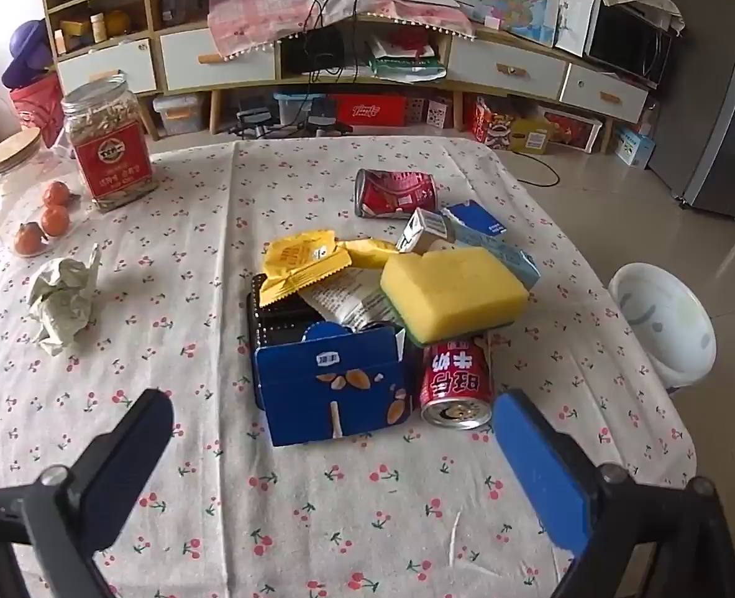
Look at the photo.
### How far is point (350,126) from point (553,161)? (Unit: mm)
779mm

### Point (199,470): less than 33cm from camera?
Yes

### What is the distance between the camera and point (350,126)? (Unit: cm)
112.4cm

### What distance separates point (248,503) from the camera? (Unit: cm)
20.9cm

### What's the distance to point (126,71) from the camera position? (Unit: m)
0.870m

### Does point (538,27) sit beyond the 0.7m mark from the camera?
Yes

